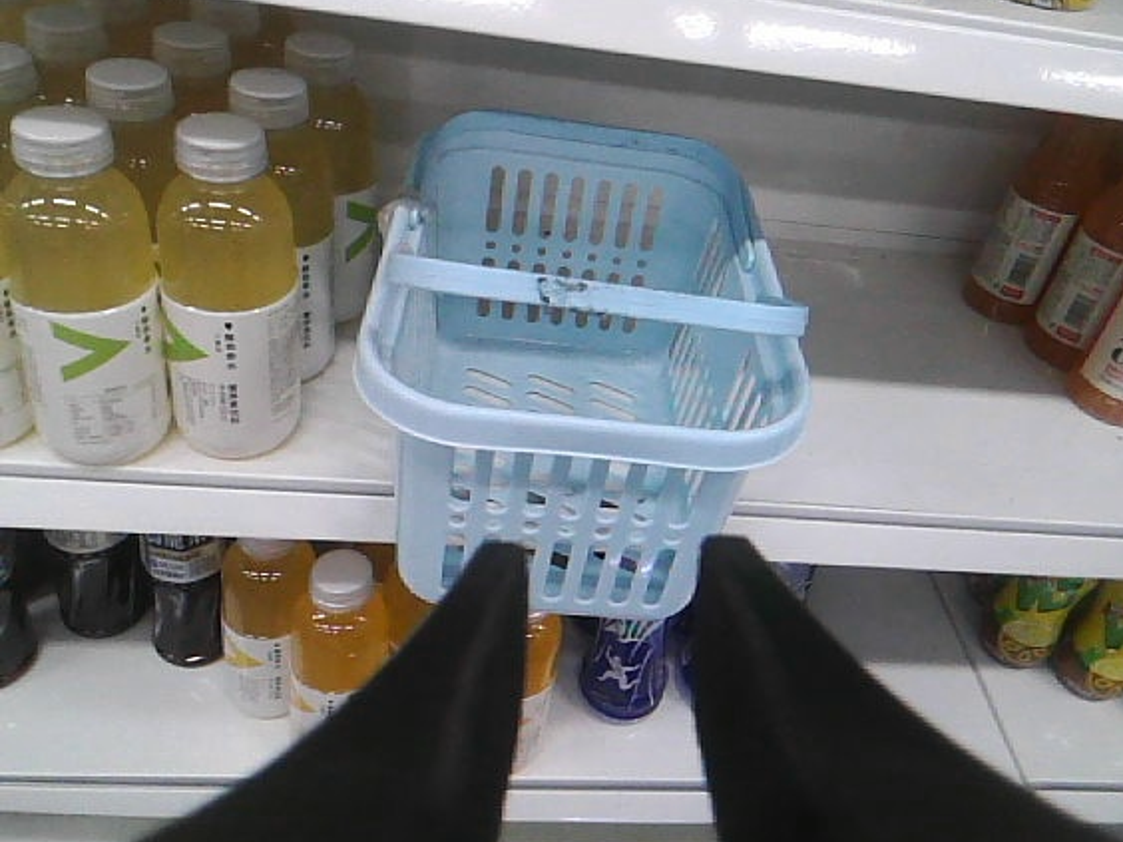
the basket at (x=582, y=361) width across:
20cm
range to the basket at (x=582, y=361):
68cm
